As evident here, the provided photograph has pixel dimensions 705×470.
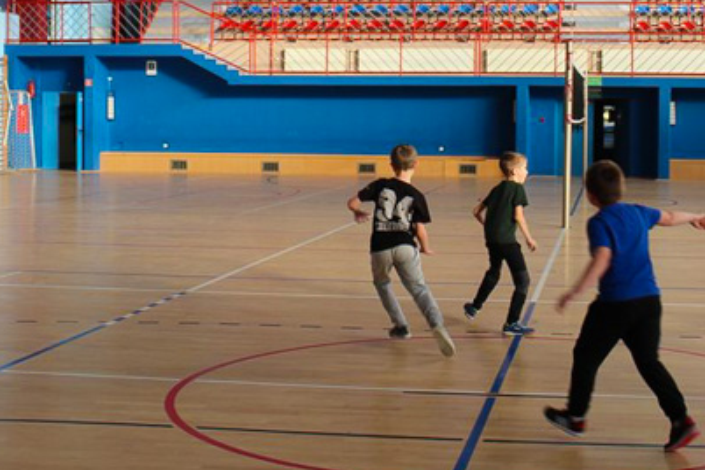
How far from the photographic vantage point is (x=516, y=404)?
697 centimetres

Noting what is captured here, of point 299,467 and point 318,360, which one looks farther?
point 318,360

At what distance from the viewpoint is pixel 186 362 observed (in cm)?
832

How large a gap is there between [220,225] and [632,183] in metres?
13.8

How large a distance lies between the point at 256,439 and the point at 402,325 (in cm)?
270

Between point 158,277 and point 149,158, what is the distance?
21.3 m

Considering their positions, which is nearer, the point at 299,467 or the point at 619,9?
the point at 299,467

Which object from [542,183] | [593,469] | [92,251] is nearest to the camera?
[593,469]

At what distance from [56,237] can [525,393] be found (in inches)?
408

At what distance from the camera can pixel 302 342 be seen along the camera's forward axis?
8.96 meters

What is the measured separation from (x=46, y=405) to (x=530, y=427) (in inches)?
115

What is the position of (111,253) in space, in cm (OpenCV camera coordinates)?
(-298, 21, 1455)

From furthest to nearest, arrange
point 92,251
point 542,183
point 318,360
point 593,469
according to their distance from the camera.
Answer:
point 542,183 > point 92,251 > point 318,360 > point 593,469

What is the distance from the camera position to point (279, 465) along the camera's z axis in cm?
584

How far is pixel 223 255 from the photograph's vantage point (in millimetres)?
14467

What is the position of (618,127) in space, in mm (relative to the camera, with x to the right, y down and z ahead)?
(7675, -3109, 31719)

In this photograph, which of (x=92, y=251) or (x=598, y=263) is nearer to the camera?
(x=598, y=263)

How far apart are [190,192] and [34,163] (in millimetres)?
9859

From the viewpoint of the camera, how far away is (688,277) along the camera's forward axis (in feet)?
40.4

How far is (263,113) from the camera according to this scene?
32607 millimetres

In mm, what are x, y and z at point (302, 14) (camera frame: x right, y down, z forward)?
(-1520, -6774, 34583)

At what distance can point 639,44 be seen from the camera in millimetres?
30709

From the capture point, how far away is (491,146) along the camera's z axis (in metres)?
31.3
